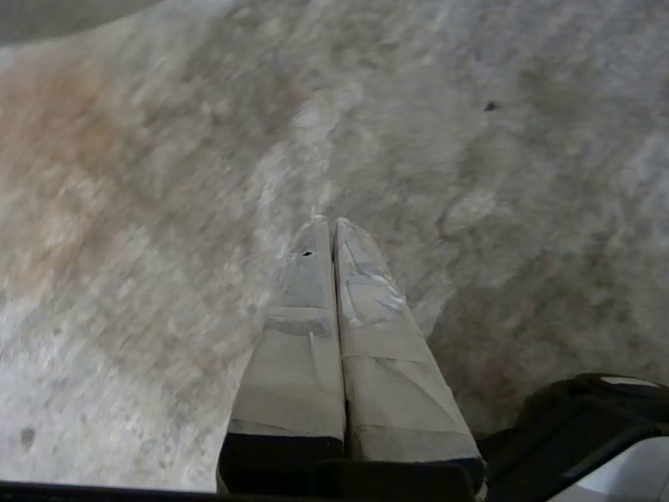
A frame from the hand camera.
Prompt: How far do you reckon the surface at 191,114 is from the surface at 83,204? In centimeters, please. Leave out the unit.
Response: 16.7

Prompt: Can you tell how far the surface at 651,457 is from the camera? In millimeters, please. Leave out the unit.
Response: 334

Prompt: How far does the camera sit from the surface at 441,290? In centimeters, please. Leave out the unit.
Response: 57.0

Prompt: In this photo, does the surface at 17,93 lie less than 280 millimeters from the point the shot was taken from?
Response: No

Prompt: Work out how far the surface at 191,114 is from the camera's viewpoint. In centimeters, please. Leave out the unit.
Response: 54.1

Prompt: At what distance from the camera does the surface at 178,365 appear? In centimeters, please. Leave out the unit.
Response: 55.3

